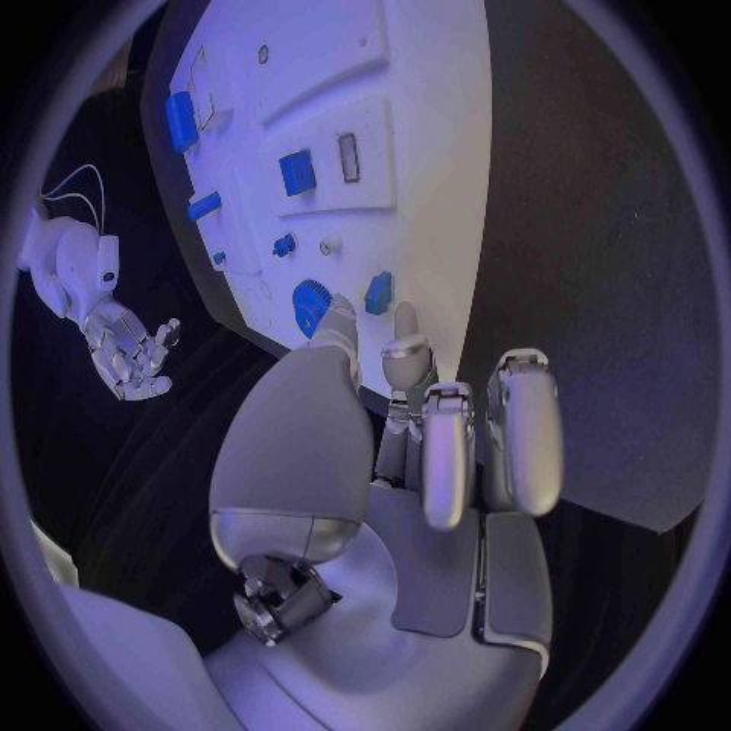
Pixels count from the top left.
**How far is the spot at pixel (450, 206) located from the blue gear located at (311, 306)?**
14.5 cm

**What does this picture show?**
A robot hand reaches over a white surface holding several blue parts, with another robotic hand off to the left.

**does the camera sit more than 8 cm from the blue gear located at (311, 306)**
Yes

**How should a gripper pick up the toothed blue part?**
Pinch it gently by opposite edges

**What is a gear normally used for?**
Transmitting rotation between machine parts

